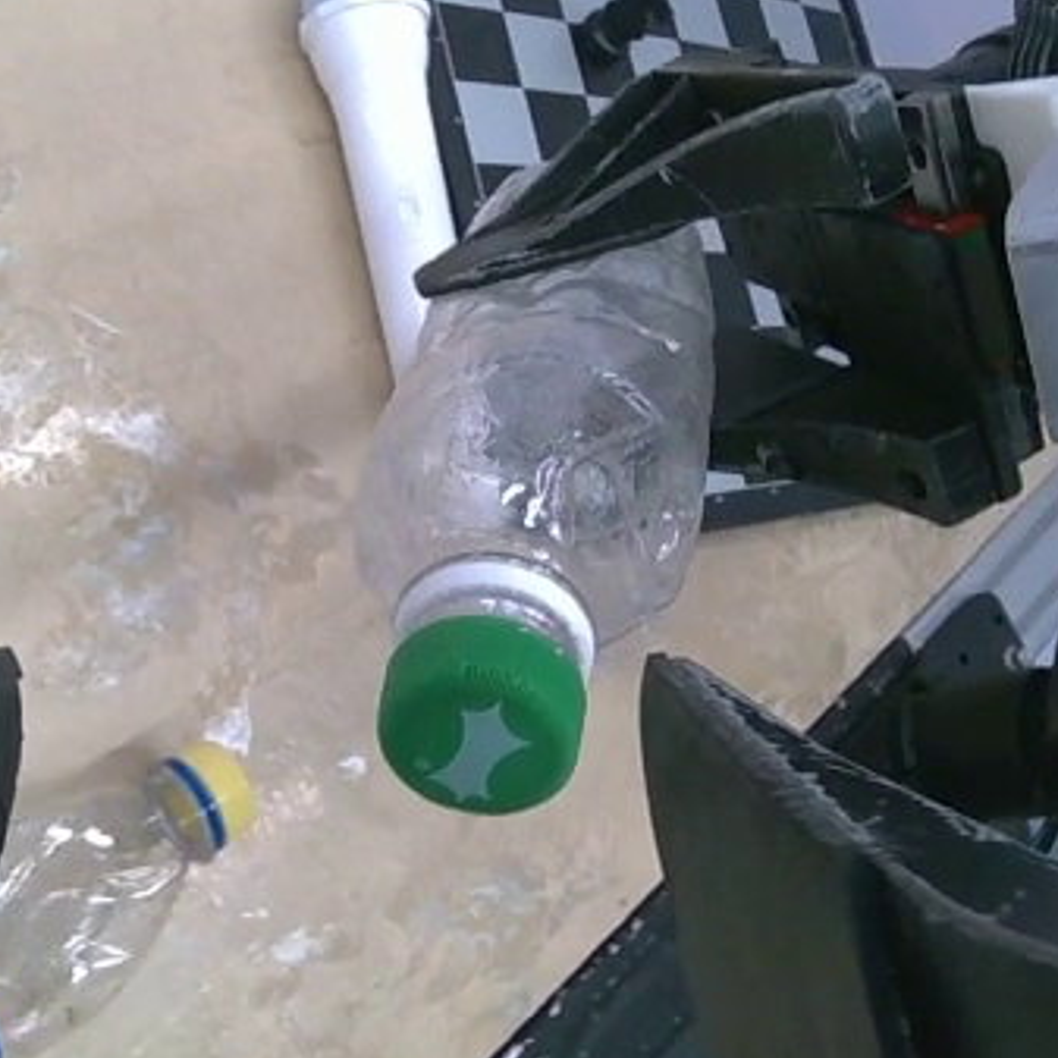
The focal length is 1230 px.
Treating the image as a 2D array with row 0 at the bottom, is the green cap at 481,698 in a higher-numbered row than the white microphone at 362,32?
A. no
B. yes
A. no
Would a line sliding down from the top of the photo reach the green cap at 481,698 before the white microphone?
A. no
B. yes
A. no
Dragging the white microphone to the right in the image: away from the centre or toward the centre?
A. away from the centre
B. toward the centre
B. toward the centre
